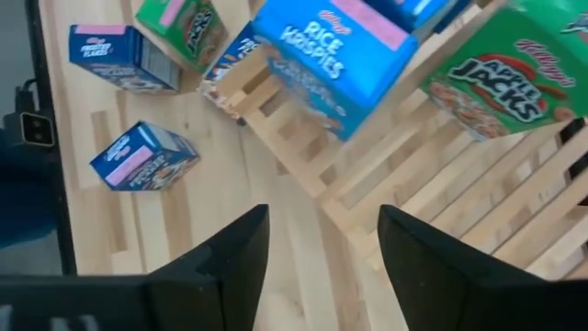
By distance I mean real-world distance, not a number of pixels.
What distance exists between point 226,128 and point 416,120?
10.70 inches

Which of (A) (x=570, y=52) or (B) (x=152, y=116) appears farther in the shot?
(B) (x=152, y=116)

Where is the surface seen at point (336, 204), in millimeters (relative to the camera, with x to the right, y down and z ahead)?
(35, 32, 253)

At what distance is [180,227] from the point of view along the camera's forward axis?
426mm

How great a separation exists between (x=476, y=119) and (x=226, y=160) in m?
0.31

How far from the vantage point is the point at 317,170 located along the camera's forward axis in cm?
25.5

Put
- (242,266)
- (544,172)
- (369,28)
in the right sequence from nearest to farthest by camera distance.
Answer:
(242,266) → (369,28) → (544,172)

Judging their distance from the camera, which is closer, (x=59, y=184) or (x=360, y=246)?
(x=360, y=246)

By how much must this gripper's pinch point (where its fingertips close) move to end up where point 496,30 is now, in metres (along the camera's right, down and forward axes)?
(0.095, -0.090, 0.045)

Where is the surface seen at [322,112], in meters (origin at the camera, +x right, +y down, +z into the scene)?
(0.018, -0.037, 0.204)

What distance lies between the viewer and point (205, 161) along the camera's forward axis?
0.43 m

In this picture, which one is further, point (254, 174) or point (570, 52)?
point (254, 174)

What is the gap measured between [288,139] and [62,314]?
0.23 m

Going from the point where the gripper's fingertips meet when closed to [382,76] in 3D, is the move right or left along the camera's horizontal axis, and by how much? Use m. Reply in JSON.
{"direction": "right", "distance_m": 0.028}

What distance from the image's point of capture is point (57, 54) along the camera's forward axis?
0.45 m

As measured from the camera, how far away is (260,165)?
1.401ft

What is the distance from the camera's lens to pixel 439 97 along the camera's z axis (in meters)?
0.24

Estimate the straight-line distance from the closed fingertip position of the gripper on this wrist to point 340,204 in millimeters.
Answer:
147

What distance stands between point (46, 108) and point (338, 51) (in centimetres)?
50.1

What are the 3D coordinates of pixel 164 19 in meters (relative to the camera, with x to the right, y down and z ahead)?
(-0.142, -0.159, 0.319)

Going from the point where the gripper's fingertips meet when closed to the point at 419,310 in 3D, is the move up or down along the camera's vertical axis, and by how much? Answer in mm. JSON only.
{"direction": "down", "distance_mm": 19}

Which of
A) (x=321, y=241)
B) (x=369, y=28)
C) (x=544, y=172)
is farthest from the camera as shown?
(x=321, y=241)

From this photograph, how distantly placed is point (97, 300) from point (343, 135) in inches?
8.16

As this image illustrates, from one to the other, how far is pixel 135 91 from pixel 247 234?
1.416 feet

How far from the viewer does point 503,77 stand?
0.575ft

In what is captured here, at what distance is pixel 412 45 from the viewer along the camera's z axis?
0.14 m

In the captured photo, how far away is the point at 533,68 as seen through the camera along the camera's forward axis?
15.5cm
